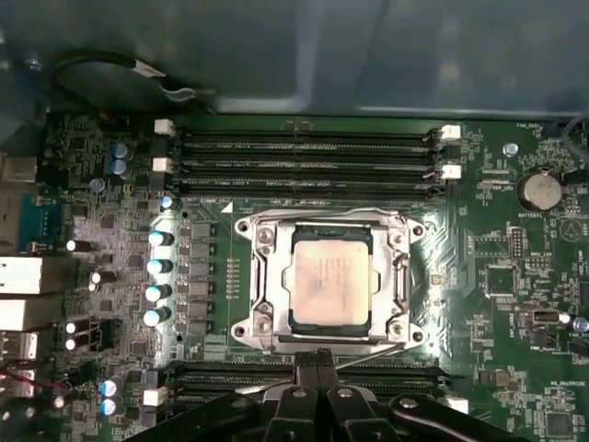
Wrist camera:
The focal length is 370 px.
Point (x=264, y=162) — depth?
approx. 20 cm
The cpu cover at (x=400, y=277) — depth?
approx. 19 cm
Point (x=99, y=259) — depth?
approx. 20 cm
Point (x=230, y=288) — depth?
approx. 19 cm
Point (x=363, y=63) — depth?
approx. 15 cm
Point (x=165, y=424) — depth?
approx. 9 cm
